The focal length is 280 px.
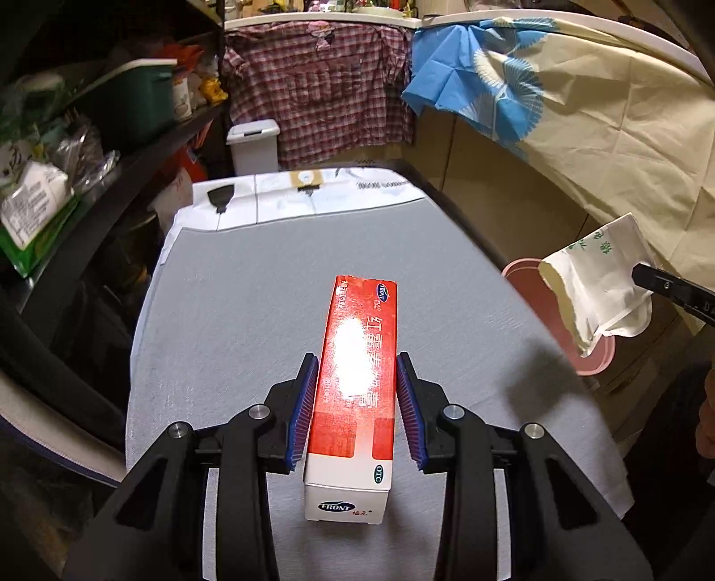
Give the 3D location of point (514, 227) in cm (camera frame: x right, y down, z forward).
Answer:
(44.2, -18.0, 67.7)

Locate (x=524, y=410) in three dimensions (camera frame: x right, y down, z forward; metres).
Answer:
(0.159, 0.114, 0.210)

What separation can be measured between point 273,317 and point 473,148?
830mm

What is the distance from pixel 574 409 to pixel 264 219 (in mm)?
492

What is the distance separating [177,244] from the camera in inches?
13.25

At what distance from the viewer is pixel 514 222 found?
26.39 inches

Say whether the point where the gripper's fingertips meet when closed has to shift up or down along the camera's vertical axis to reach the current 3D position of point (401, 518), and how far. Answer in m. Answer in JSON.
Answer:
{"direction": "down", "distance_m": 0.133}

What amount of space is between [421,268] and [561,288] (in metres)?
0.20

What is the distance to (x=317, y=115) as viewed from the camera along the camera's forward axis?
98.0cm

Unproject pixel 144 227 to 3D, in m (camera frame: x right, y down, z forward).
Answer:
(-0.422, -0.126, 0.411)

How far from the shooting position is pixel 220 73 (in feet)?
2.33

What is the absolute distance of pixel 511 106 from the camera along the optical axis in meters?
0.48

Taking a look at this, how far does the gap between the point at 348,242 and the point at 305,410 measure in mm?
307

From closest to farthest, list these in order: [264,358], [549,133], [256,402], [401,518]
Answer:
[401,518], [256,402], [264,358], [549,133]

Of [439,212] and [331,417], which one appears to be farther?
[439,212]

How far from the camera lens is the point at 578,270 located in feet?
0.56

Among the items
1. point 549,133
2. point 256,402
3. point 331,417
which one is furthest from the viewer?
point 549,133

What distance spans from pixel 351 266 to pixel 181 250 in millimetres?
243

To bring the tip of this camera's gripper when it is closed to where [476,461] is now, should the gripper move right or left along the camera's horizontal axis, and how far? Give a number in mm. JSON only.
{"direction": "right", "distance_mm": 31}

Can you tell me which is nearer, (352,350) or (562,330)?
(352,350)

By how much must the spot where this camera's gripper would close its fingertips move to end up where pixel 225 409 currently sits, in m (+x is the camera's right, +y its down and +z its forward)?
(-0.115, 0.067, 0.073)

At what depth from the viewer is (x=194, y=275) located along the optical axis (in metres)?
0.30

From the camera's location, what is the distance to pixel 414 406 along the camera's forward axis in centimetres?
8.4

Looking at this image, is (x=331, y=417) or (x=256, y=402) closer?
(x=331, y=417)

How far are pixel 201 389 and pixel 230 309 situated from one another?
100mm

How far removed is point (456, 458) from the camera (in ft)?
0.20

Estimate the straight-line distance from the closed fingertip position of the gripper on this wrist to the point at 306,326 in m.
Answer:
0.15
